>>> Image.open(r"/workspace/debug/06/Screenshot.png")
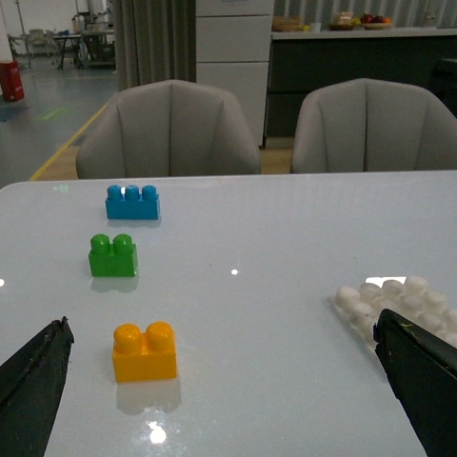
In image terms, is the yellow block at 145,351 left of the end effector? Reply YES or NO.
YES

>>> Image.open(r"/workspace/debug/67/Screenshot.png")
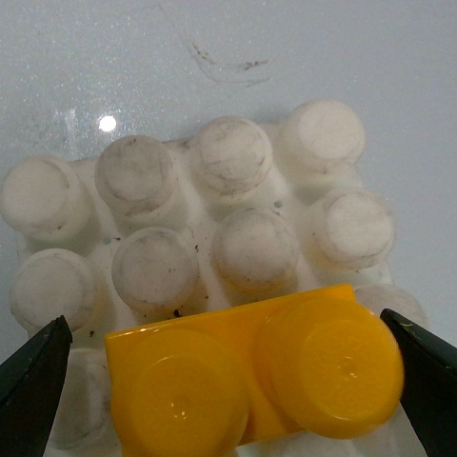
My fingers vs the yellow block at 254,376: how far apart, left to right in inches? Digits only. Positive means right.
0.3

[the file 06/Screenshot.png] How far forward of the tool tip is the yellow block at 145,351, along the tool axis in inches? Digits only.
7.4

